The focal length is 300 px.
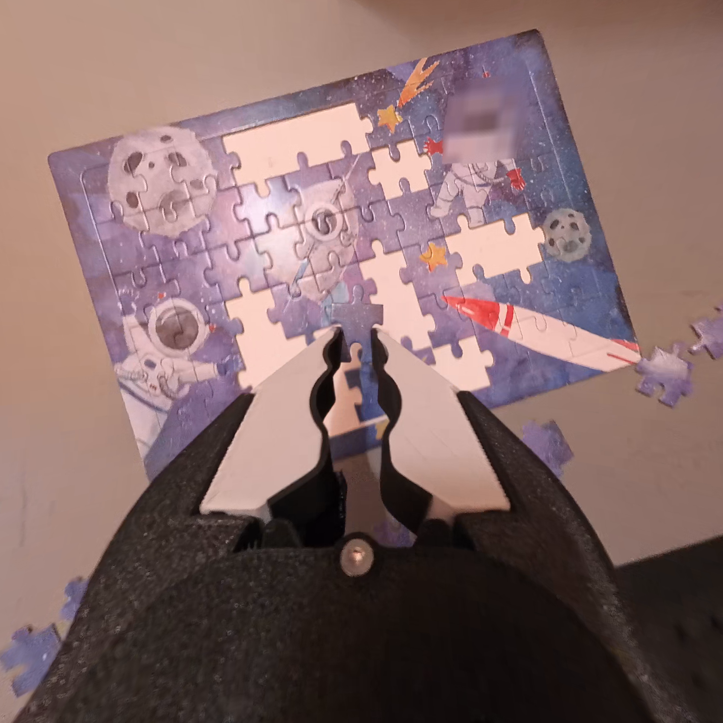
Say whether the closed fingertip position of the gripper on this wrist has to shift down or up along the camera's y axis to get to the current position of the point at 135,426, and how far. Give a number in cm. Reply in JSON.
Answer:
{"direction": "down", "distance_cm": 5.1}

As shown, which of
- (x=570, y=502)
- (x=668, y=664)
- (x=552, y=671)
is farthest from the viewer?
(x=668, y=664)

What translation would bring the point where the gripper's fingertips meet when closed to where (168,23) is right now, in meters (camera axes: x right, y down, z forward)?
(-0.112, -0.182, 0.024)

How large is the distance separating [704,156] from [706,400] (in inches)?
6.10

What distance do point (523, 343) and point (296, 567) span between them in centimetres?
18.0

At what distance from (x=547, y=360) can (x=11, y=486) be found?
1.035 feet

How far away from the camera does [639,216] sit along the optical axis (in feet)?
0.624

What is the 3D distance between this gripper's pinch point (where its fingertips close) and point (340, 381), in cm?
3.9

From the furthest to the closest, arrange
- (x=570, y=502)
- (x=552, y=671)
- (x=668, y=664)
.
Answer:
(x=668, y=664) > (x=570, y=502) > (x=552, y=671)

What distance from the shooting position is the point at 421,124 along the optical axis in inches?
7.23

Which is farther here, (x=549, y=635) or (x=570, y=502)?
(x=570, y=502)

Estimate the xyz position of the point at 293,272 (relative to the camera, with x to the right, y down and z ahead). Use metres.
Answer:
(-0.040, -0.052, 0.178)

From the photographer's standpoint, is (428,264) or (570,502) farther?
(428,264)

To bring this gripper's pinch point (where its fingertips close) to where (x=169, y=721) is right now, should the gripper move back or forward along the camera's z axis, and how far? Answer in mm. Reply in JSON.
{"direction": "back", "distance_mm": 116}

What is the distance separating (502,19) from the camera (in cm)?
18.8

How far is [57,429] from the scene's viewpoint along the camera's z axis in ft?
0.556

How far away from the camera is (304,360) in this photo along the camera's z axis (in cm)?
11.1

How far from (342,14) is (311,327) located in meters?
0.189

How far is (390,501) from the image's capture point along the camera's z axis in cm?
7.8

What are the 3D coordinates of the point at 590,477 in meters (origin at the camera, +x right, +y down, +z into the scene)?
(0.140, 0.071, 0.186)

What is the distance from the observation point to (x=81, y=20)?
0.570ft

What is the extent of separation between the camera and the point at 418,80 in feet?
0.604

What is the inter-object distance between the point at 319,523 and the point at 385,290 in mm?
142

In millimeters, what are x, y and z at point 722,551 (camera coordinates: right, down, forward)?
(216, 114, 182)

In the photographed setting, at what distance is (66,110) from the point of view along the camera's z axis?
0.172 m

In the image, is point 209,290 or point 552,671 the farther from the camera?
point 209,290

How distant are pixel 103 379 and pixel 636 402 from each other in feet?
1.043
